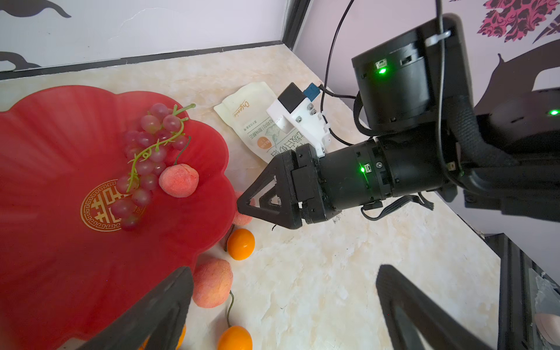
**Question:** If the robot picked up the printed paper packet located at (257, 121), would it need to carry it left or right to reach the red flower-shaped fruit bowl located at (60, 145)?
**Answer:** left

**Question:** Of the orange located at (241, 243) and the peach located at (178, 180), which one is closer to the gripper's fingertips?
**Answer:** orange

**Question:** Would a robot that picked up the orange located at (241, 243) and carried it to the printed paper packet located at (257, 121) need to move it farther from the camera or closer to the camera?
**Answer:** farther

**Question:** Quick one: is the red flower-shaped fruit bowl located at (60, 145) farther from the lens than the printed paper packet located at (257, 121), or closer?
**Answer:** closer

